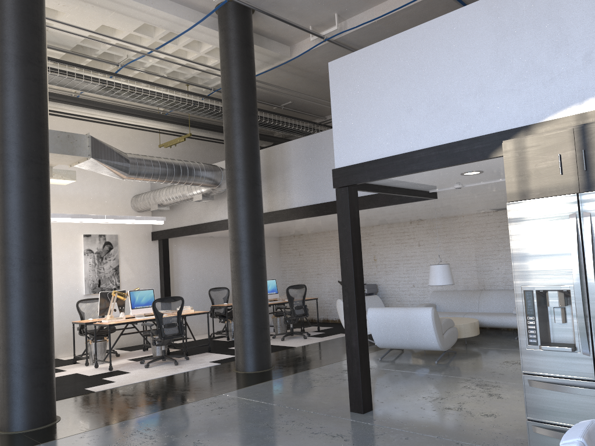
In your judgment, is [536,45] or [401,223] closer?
[536,45]

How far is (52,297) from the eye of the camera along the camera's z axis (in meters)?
5.41

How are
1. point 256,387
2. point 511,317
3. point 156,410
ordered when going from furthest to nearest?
1. point 511,317
2. point 256,387
3. point 156,410

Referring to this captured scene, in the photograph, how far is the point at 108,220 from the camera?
8927 millimetres

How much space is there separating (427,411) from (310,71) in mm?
7039

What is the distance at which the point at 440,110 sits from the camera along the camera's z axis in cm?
440

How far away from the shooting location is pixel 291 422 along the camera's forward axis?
4.78 metres

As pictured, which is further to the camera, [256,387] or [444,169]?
[256,387]

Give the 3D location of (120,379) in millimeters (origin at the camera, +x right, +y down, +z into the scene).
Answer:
(-2497, 2098, 7271)

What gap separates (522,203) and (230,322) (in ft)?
26.9

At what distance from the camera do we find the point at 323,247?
513 inches

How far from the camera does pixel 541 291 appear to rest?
125 inches

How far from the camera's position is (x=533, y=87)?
12.7 ft

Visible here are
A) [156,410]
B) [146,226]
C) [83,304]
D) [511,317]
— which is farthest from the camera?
[146,226]

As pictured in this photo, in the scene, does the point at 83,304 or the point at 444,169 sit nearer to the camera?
the point at 444,169

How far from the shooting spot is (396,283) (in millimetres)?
11543

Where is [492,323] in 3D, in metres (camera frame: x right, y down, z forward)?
(3.38, 1.61, 8.94)

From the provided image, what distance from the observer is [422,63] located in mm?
4518

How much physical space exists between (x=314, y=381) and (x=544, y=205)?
4.05m

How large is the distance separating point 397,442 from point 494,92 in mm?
2877

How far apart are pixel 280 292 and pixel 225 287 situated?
2.41m

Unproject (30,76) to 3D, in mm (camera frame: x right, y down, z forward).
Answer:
(-2777, -1609, 5359)

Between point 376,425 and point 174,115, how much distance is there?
368 inches
